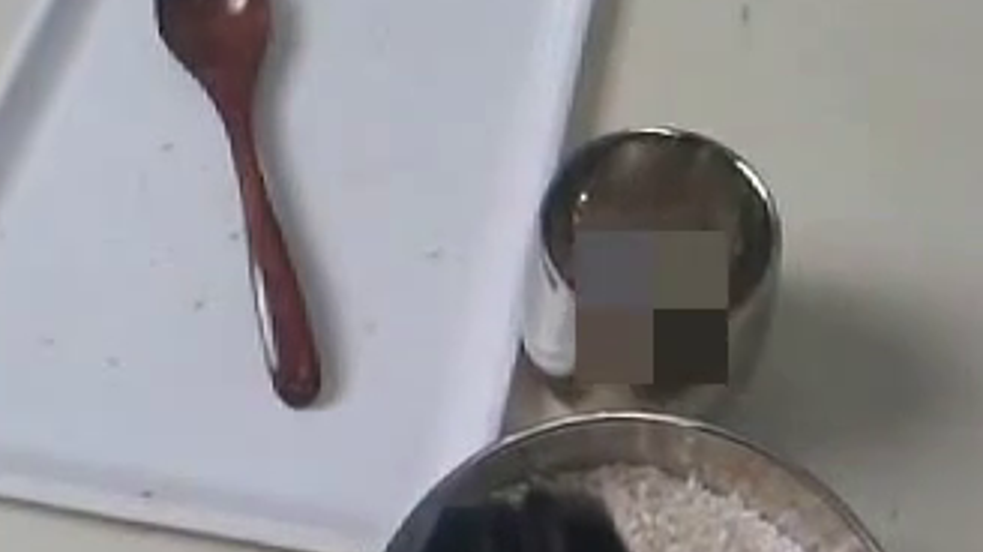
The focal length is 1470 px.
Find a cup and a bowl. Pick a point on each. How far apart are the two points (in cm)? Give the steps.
Cup: pixel (657, 253), depth ≈ 41.2 cm
Bowl: pixel (597, 439), depth ≈ 38.2 cm
Offset across the image ≈ 5.0 cm
Depth offset = 41.2 - 38.2 = 3.0 cm
Straight-line distance = √(offset across the image² + depth offset²) = √(5.0² + 3.0²) = 5.8 cm
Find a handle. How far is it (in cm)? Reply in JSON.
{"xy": [289, 349], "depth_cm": 44.7}
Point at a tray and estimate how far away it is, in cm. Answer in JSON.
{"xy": [58, 355], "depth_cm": 45.2}
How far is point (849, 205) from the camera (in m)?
0.49
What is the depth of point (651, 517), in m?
0.38
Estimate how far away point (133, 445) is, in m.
0.44
